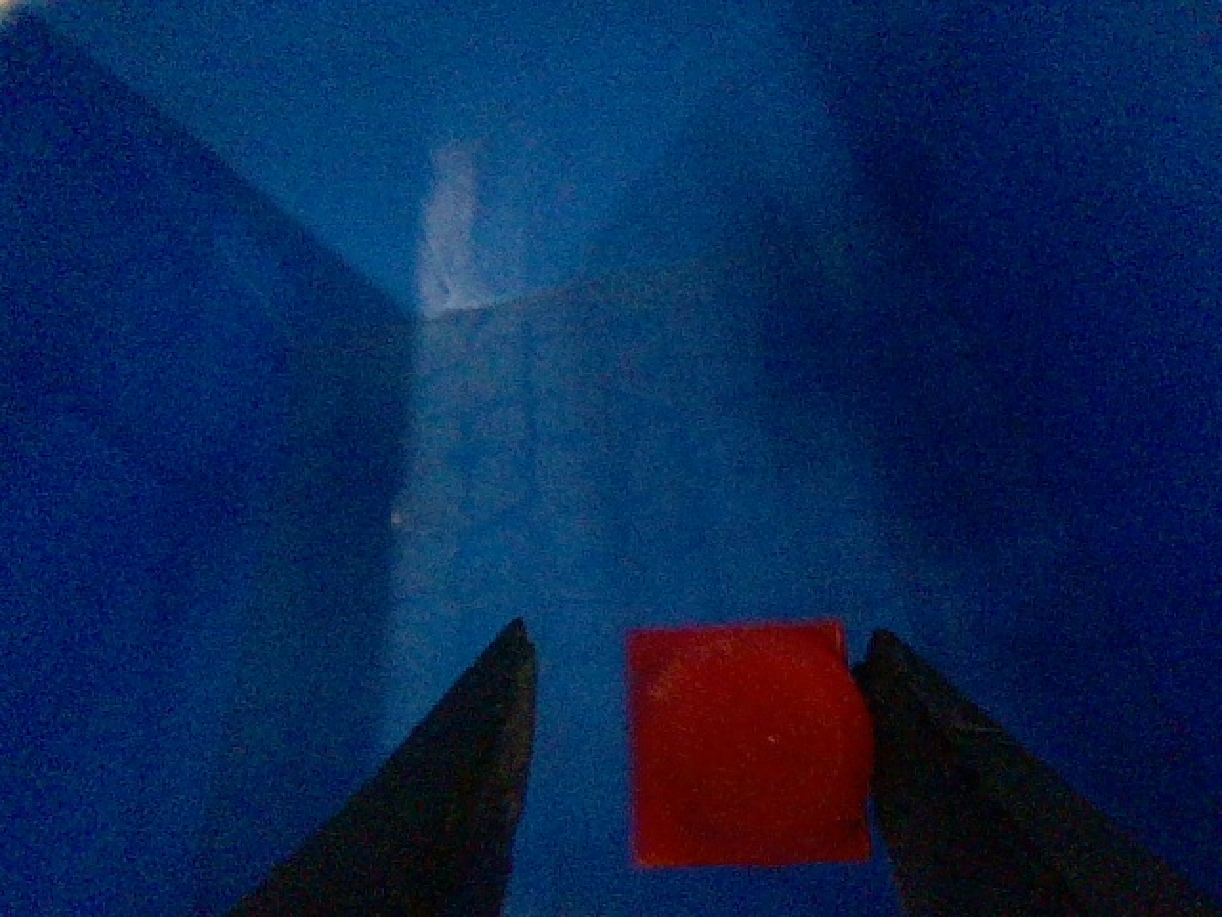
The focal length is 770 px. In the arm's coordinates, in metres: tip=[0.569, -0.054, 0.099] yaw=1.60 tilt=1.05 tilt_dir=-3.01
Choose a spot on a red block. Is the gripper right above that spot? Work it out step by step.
Red block: at (749, 742)
Going straight down, the gripper lands at: (693, 647)
Offset right in the image ≈ 0.007 m
Offset up in the image ≈ -0.013 m
Image right, in the arm's axes = (cos(yaw), sin(yaw)) = (cos(1.60), sin(1.60)) = (-0.029, 1.000)
Image up, in the arm's axes = (-sin(yaw), cos(yaw)) = (-1.000, -0.029)
Move = offset right × image right + offset up × image up = 0.007 × (-0.029, 1.000) + (-0.013) × (-1.000, -0.029) = (0.013, 0.007) m
New position = tip + move = (0.569, -0.054) + (0.013, 0.007) = (0.582, -0.047) m
Length of the move = √(0.013² + 0.007²) = 0.015 m
Lined up (within 0.02 m)? 0.015 < 0.02, so yes
